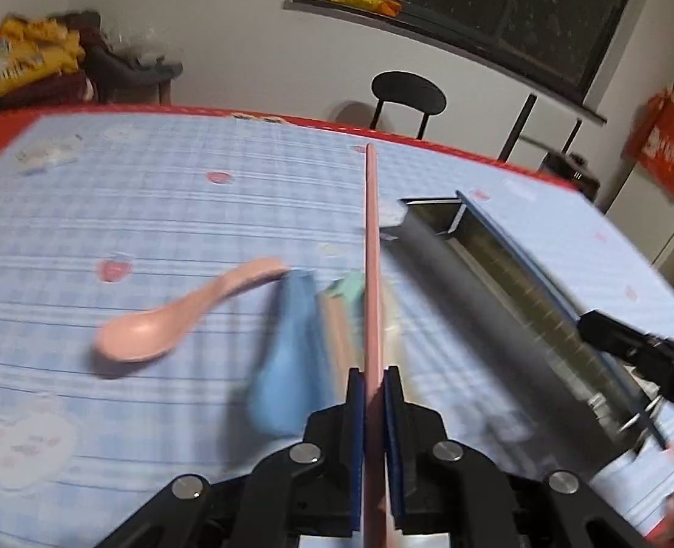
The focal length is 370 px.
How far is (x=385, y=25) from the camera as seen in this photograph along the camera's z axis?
106.8 centimetres

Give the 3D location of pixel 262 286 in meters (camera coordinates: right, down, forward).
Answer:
(-0.054, 0.009, 0.266)

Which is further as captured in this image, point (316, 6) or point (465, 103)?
point (465, 103)

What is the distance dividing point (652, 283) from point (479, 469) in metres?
0.666

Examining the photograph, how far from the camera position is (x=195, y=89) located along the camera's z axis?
3.579 feet

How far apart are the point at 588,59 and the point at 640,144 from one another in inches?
21.63

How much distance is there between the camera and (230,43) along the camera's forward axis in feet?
3.347

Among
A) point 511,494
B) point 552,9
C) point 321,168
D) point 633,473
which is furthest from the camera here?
point 552,9

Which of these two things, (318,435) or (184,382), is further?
(184,382)

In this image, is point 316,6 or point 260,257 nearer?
point 260,257

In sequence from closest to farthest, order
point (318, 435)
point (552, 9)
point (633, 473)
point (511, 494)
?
1. point (511, 494)
2. point (318, 435)
3. point (633, 473)
4. point (552, 9)

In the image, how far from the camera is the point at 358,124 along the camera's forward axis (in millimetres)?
1326

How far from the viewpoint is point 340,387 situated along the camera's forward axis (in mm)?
189

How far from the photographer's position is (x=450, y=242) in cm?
37.7

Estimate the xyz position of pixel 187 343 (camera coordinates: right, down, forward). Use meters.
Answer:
(-0.092, 0.041, 0.213)

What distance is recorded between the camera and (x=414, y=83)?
106.3 centimetres

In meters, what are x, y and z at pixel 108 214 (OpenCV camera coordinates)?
(-0.201, -0.053, 0.282)

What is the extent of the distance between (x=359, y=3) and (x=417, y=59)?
1.013 feet

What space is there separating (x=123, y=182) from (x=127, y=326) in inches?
8.03

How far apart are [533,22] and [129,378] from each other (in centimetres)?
184.6

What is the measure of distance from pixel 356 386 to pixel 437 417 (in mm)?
26

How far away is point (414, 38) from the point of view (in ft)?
3.678

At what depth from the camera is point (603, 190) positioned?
1.782 meters
